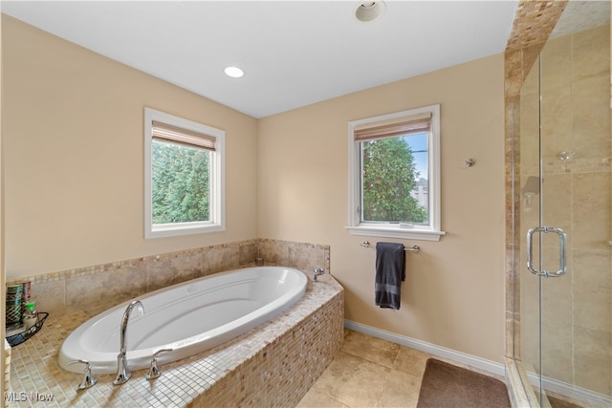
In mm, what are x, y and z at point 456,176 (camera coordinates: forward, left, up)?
(1968, -1187, 219)

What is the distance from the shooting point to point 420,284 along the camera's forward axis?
2109 mm

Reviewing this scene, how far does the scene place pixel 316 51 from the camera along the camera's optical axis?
5.92 feet

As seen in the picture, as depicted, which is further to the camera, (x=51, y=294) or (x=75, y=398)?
(x=51, y=294)

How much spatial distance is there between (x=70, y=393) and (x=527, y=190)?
273 cm

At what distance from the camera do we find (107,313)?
1650mm

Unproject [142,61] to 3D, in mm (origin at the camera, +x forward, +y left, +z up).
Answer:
(1923, 1263, 1097)

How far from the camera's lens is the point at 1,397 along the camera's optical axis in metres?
0.50

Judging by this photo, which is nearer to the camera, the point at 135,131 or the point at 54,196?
the point at 54,196

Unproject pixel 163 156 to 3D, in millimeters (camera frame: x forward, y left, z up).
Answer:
(2311, 1323, 442)

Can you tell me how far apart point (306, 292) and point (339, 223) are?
2.51 ft

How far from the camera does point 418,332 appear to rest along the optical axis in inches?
83.6

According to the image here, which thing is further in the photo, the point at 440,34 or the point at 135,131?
the point at 135,131

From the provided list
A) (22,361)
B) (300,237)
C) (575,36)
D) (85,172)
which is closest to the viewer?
(22,361)

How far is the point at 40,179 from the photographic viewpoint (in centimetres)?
160

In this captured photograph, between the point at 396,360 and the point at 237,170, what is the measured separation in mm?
2429

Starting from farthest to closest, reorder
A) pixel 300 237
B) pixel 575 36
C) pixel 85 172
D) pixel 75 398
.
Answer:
1. pixel 300 237
2. pixel 85 172
3. pixel 575 36
4. pixel 75 398

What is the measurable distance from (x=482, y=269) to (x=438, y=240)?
35 cm

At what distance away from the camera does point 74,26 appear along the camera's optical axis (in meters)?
1.58

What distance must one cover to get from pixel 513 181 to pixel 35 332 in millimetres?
3210

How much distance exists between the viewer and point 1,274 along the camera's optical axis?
53 cm

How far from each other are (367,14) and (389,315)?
7.56 ft

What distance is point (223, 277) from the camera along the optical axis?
2441 mm
